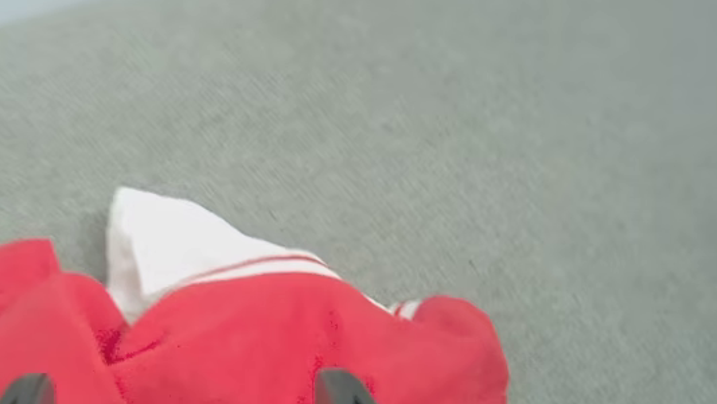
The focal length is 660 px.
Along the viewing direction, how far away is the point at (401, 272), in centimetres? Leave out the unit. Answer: 31.1
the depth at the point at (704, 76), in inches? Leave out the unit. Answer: 19.4
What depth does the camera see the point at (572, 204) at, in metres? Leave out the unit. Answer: 0.375
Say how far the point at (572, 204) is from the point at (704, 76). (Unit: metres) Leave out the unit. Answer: 0.179
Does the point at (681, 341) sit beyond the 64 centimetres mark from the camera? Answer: no
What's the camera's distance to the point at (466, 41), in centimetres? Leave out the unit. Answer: 43.3
